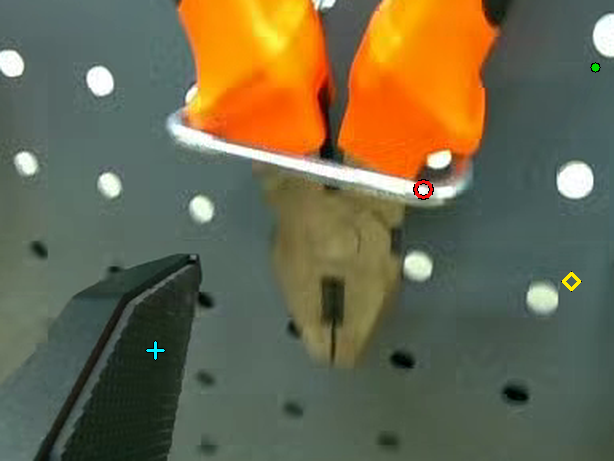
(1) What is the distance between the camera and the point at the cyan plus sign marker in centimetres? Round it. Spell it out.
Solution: Eight centimetres.
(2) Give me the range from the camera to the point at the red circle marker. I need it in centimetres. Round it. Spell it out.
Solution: Ten centimetres.
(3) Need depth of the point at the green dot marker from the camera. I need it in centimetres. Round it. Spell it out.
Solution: Ten centimetres.
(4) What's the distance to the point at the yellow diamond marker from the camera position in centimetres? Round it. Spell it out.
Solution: Twelve centimetres.
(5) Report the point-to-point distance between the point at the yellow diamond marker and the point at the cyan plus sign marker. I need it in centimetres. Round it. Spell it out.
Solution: Eight centimetres.
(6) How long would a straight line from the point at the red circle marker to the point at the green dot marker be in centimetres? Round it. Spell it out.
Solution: Three centimetres.
